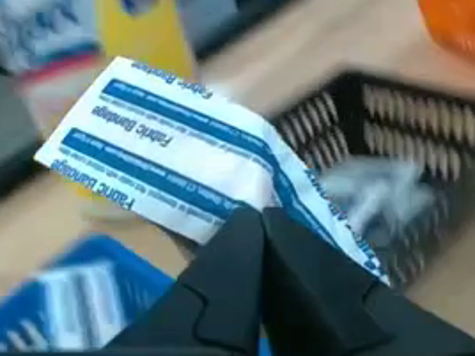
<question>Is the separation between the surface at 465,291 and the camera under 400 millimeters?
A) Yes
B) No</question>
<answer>A</answer>
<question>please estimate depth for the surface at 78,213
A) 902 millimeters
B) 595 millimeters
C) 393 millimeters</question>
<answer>C</answer>
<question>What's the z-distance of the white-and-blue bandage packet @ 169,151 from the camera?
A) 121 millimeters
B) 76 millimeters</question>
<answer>A</answer>
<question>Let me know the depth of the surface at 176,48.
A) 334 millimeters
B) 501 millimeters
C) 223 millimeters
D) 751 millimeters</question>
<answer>A</answer>
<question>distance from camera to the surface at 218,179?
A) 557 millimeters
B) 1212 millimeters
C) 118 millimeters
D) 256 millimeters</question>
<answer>C</answer>
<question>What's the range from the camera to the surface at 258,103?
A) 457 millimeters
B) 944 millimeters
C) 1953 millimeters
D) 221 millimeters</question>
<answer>A</answer>
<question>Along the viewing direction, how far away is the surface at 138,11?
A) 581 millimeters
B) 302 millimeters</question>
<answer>B</answer>
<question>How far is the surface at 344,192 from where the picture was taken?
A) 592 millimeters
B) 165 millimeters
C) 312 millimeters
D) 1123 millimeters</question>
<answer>C</answer>
